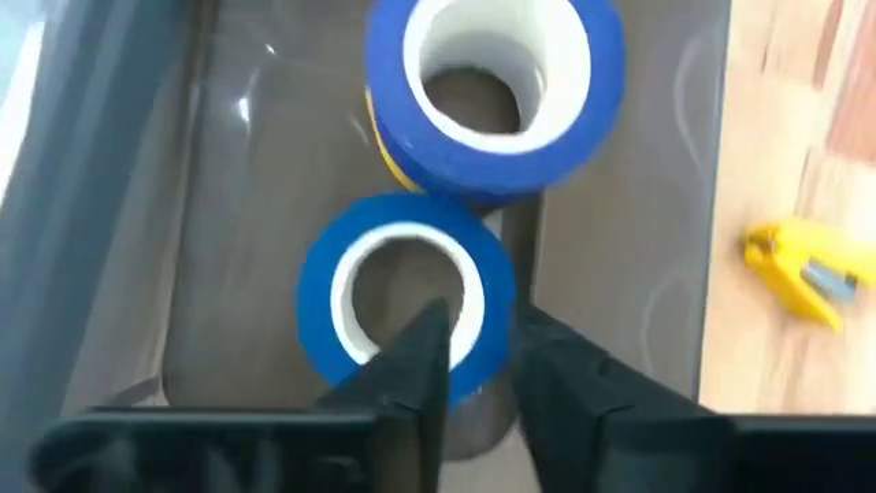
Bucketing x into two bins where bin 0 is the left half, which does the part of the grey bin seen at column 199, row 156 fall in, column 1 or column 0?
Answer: Column 0
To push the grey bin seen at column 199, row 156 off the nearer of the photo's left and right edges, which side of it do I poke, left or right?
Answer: Right
